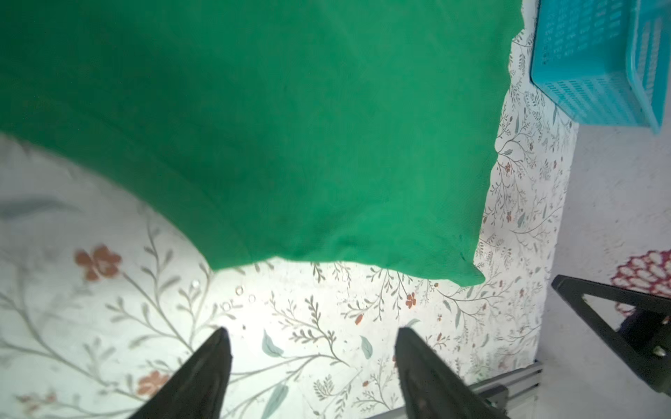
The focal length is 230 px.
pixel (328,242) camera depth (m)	0.196
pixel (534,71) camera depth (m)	0.369
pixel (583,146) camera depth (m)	0.529
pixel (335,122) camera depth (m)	0.188
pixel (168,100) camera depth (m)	0.134
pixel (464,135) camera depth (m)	0.289
